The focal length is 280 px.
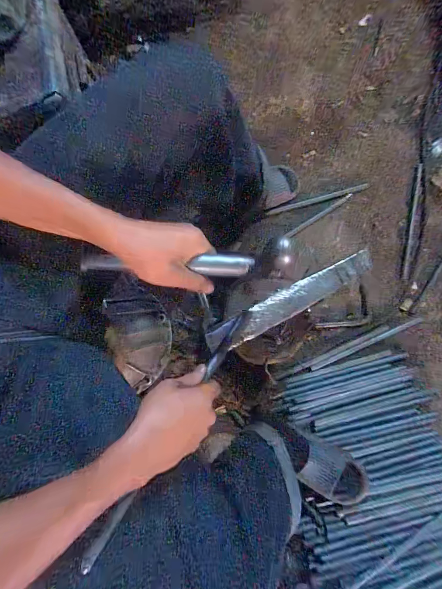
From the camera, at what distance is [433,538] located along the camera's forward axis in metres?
0.64

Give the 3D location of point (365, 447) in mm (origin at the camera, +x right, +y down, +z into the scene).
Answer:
(355, 375, 697)

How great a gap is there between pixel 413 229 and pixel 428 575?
33.01 inches

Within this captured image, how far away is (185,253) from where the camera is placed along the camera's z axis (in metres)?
0.32

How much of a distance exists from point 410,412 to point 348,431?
0.17 m

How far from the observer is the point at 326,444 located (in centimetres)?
69.6

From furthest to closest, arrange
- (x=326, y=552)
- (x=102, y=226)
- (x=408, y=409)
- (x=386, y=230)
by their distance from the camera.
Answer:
(x=386, y=230) > (x=408, y=409) > (x=326, y=552) > (x=102, y=226)

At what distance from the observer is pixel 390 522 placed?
2.136 ft

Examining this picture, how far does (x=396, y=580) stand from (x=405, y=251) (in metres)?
0.79

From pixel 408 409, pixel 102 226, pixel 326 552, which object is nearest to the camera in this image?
pixel 102 226

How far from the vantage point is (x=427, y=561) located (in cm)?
63.0

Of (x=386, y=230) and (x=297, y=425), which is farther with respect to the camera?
(x=386, y=230)

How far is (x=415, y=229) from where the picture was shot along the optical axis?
0.83m

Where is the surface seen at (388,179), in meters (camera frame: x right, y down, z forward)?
(0.493, -0.341, 0.840)

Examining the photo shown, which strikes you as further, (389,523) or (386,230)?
(386,230)

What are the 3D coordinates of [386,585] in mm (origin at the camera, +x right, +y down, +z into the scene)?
(358, 629, 615)

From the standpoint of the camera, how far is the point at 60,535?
10.44 inches

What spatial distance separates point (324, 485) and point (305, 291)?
48.6 cm

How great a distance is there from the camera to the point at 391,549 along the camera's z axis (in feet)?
2.09

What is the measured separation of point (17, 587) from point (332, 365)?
715mm

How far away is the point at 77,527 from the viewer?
26.8 centimetres

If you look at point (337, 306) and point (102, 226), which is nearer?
point (102, 226)

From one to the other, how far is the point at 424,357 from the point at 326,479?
1.355 ft
